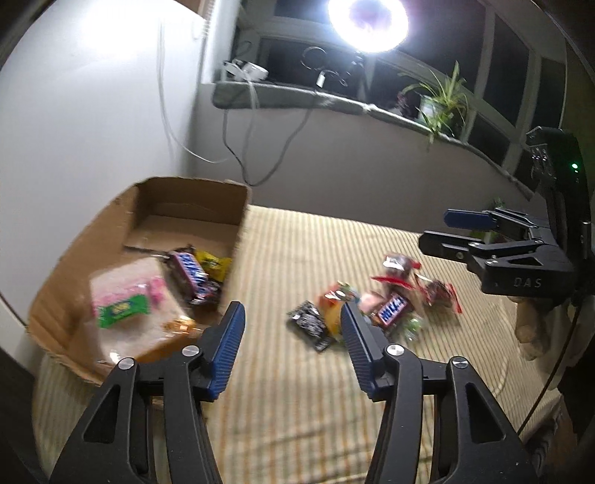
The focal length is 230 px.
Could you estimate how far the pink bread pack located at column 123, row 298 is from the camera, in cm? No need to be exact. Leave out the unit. 15
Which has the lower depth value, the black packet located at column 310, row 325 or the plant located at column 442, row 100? black packet
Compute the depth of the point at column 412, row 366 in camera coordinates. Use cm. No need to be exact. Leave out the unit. 6
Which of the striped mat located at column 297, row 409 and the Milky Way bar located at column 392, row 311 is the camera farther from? Milky Way bar
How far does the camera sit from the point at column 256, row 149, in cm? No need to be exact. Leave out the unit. 60
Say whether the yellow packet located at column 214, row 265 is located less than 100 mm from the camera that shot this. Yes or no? No.
